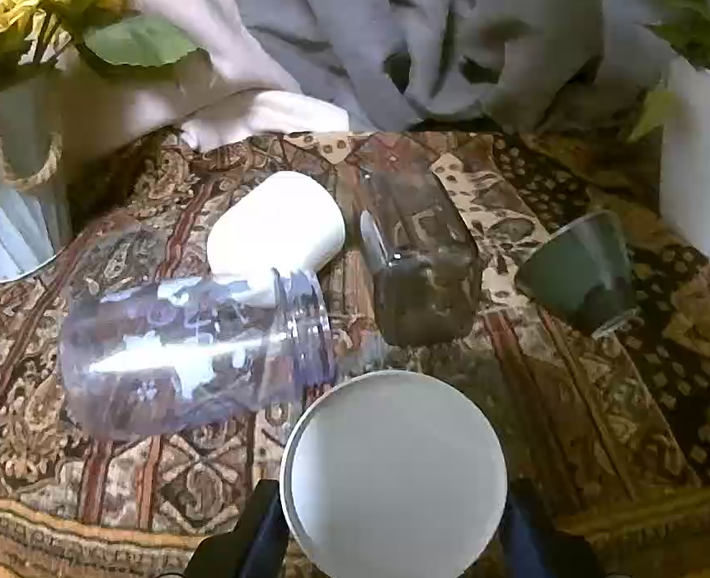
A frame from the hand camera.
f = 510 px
<question>How far is the spot at column 506, row 204 from the spot at column 190, row 182 (millimeters)?</question>
<answer>310 millimetres</answer>
<question>What's the as-the-crow-flies distance from the spot at column 179, row 80 to the spot at column 317, row 428 (millimeters)?</question>
<answer>428 millimetres</answer>
<question>Which is nearest the camera out of the spot at column 190, row 182 and the spot at column 587, row 471?</question>
<answer>The spot at column 587, row 471</answer>
<question>What's the distance to the spot at column 317, row 428 from the camera position (millimeters)?</question>
<answer>111 millimetres</answer>
<question>quick q: the spot at column 144, row 566 under 400 millimetres from the cam?</question>
<answer>Yes</answer>
<question>Q: distance between the spot at column 144, row 566 and the spot at column 587, row 471 (millimeters)?</question>
<answer>202 millimetres</answer>
<question>Work out which of the spot at column 599, row 263 and the spot at column 179, row 80 is closer to the camera.</question>
<answer>The spot at column 599, row 263</answer>
<question>Depth reading at the spot at column 506, row 204 (millimeters)?</question>
<answer>408 millimetres</answer>
